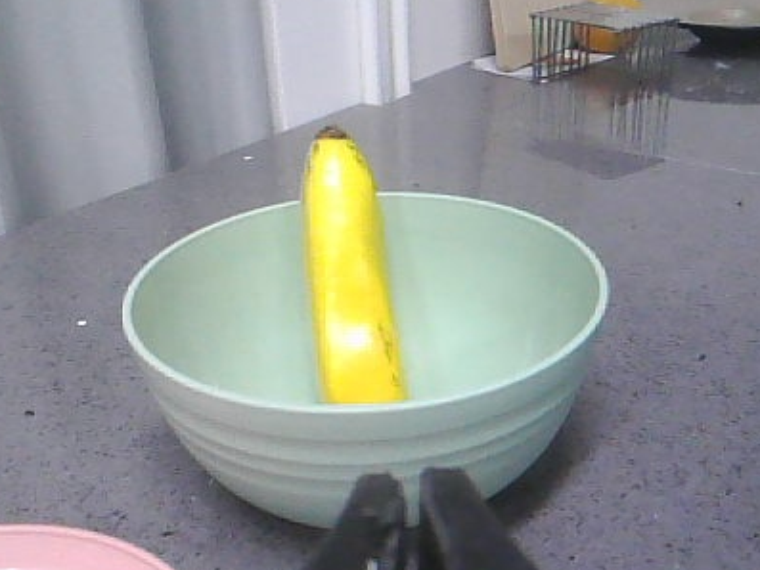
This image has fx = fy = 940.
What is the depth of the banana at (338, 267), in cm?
44.1
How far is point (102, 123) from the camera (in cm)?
76.2
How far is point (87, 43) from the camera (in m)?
0.739
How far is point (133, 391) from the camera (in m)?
0.483
